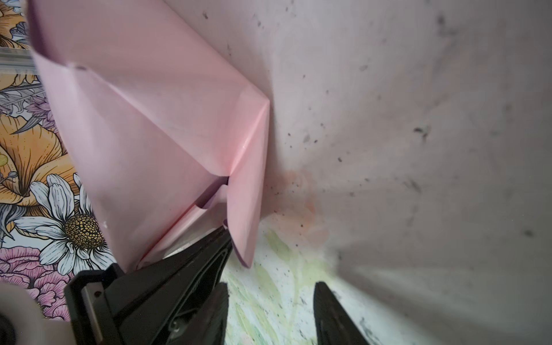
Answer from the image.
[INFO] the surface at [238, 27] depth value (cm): 10
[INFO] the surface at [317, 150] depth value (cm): 9
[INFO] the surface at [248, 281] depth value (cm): 18
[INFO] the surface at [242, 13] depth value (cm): 9
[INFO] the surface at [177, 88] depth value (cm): 8
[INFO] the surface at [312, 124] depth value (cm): 9
